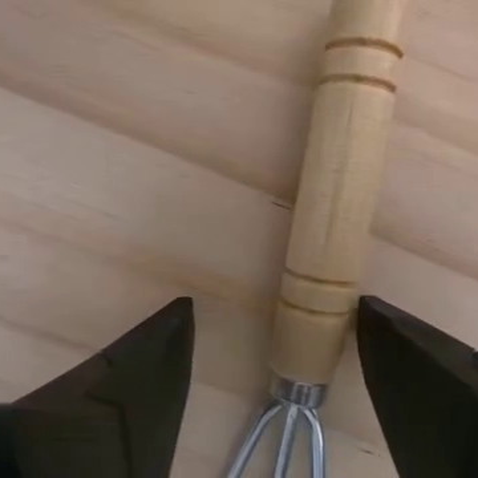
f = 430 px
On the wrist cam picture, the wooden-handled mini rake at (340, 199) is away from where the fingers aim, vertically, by 3.2 cm up.
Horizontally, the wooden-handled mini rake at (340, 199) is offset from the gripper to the right.
